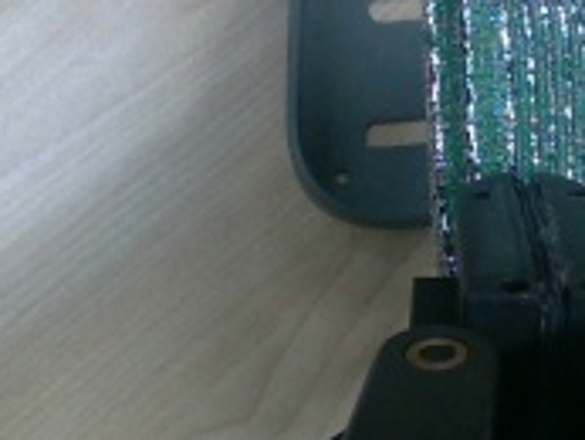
1. Assess if the surface at (299, 286) is at a larger distance from the camera than the surface at (539, 252).
yes
2. Distance of the surface at (512, 201) from the lens? (in cm)
10.7
3. Where along the depth axis is the slotted tray @ (333, 45), counting from the camera? (in cm)
23.8
4. how far away is the surface at (346, 235) from the camera in this shot
(in cm)
23.8
5. Tell me how far into the scene the surface at (174, 316) sits, measured from the camera. (in cm)
24.0
6. Looking at this photo, what's the depth of the surface at (82, 42)? (in cm)
24.2
7. Tell me the distance between the camera and the surface at (333, 28). (in cm)
23.8
